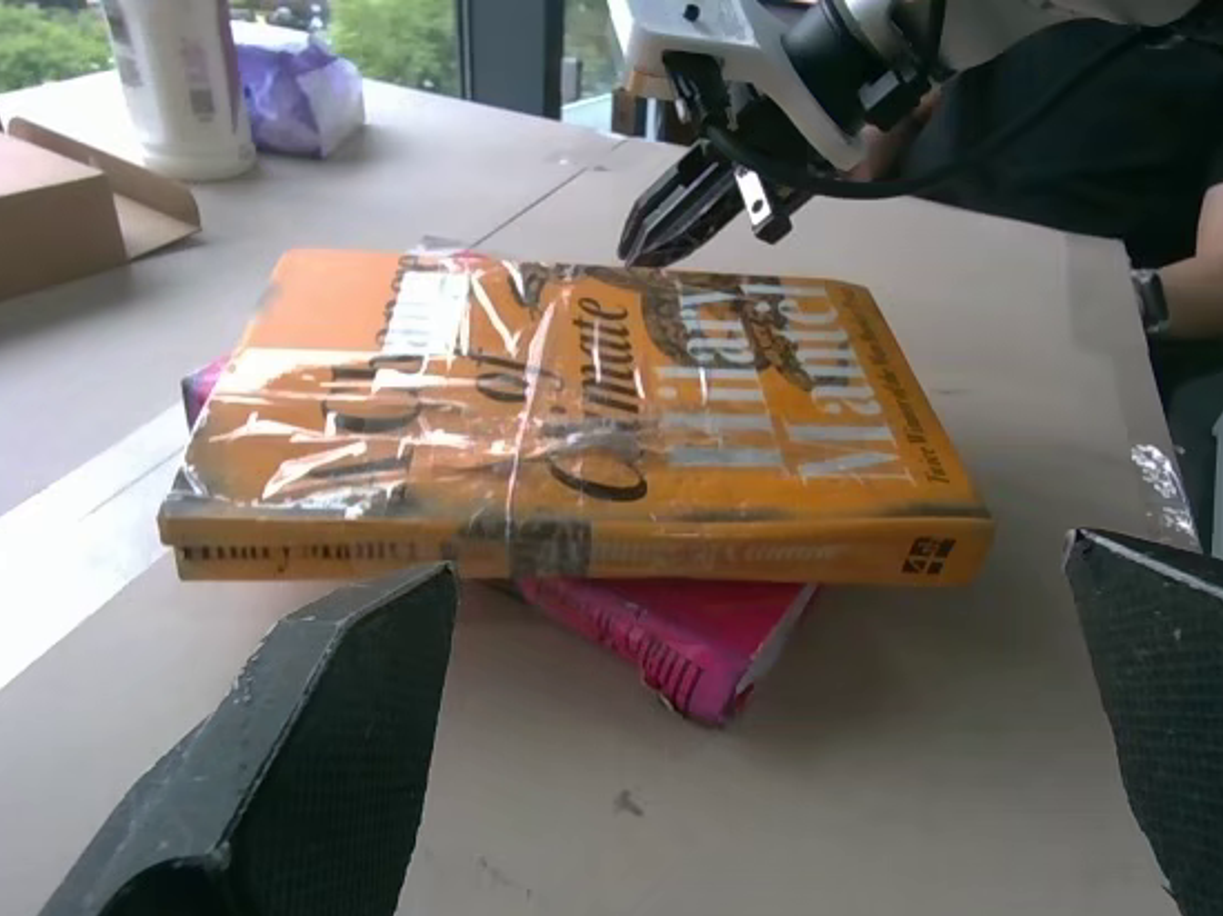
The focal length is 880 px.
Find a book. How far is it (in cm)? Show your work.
Pixel: (496, 416)
Endpoints: (204, 415), (935, 420)
Span in the image = √((935 - 204)² + (420 - 415)²) = 731 px
Actual span ≈ 22.6 cm
Distance from the camera = focal length × actual span / span in the image = 880 × 22.6 / 731 = 27.2 cm
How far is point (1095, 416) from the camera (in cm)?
42.9
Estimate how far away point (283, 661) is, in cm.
7.1
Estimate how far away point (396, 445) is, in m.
0.25
